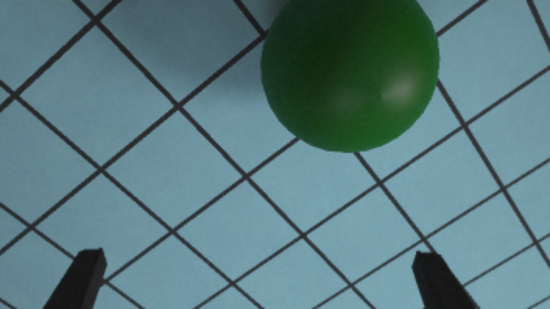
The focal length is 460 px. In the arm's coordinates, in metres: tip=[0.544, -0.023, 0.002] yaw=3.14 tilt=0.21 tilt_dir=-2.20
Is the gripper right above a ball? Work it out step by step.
Ball: pixel (349, 63)
Spot straight below the gripper: (233, 119)
Error right in the image ≈ 0.033 m
Error up in the image ≈ 0.045 m
Image right, in the arm's axes = (cos(yaw), sin(yaw)) = (cos(3.14), sin(3.14)) = (-1.000, 0.002)
Image up, in the arm's axes = (-sin(yaw), cos(yaw)) = (-0.002, -1.000)
Move = error right * image right + error up * image up = 0.033 * (-1.000, 0.002) + 0.045 * (-0.002, -1.000) = (-0.033, -0.045) m
Goal = tip + move = (0.544, -0.023) + (-0.033, -0.045) = (0.511, -0.068) m
Distance to move = sqrt((-0.033)^2 + (-0.045)^2) = 0.056 m
Lined up (within 0.02 m)? 0.056 >= 0.02, so no
